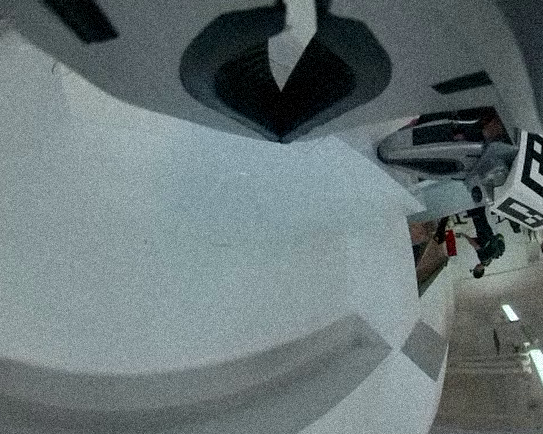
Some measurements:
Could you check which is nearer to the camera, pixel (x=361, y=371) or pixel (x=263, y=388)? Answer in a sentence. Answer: Checking pixel (x=361, y=371) against pixel (x=263, y=388), the one with less depth is pixel (x=263, y=388).
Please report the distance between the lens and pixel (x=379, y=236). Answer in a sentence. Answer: In camera coordinates, pixel (x=379, y=236) has a depth of 64.0 centimeters.
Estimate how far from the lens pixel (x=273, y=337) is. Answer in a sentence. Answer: The picture puts pixel (x=273, y=337) at a depth of 41.8 centimeters.
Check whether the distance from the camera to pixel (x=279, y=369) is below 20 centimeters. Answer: no
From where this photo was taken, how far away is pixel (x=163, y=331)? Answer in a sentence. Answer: The distance between the lens and pixel (x=163, y=331) is 28.9 centimeters.
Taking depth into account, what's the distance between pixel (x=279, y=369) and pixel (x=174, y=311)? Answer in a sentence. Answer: The vector from pixel (x=279, y=369) to pixel (x=174, y=311) has a length of 33.4 centimeters.
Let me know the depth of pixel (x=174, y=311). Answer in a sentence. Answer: The z-distance from the camera to pixel (x=174, y=311) is 31.9 centimeters.
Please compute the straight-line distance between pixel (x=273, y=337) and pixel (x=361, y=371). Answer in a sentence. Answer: Taking depth into account, pixel (x=273, y=337) and pixel (x=361, y=371) are 32.7 centimeters apart.
